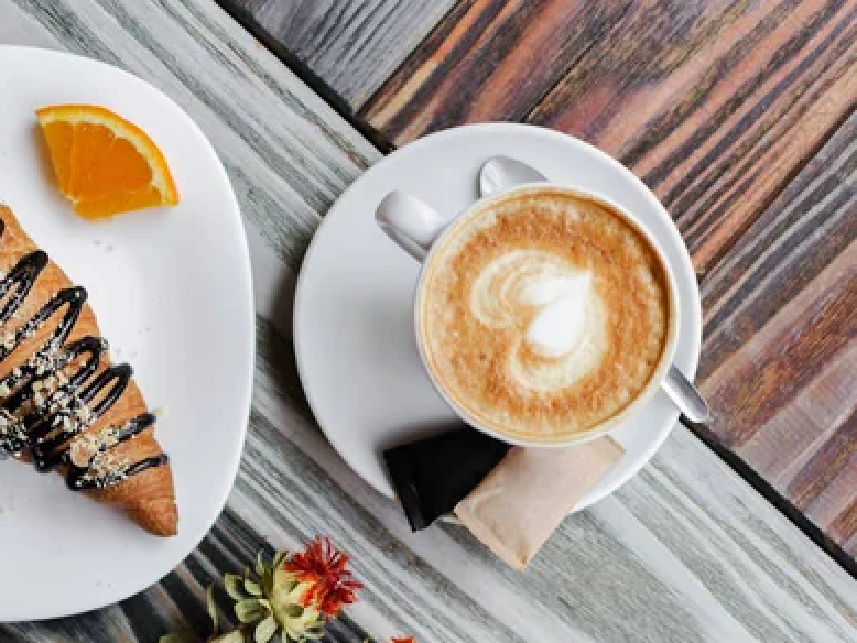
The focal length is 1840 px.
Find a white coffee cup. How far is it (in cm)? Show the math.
Position in the image: (426, 247)
Opposite edges: (384, 199), (653, 395)
Size in pixels = sqrt((653 - 384)^2 + (395 - 199)^2) = 333 px
Actual size ≈ 11.4 cm
Distance from the camera = focal length * actual size / size in pixels = 1840 * 11.4 / 333 = 63.0 cm
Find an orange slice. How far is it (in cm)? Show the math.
Position in the image: (104, 161)
Opposite edges: (36, 113), (172, 205)
Size in pixels = sqrt((172 - 36)^2 + (205 - 113)^2) = 164 px
Actual size ≈ 6.0 cm
Distance from the camera = focal length * actual size / size in pixels = 1840 * 6.0 / 164 = 67.3 cm
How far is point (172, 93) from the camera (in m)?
0.695
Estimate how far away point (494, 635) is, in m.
0.707
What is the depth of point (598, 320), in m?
0.634
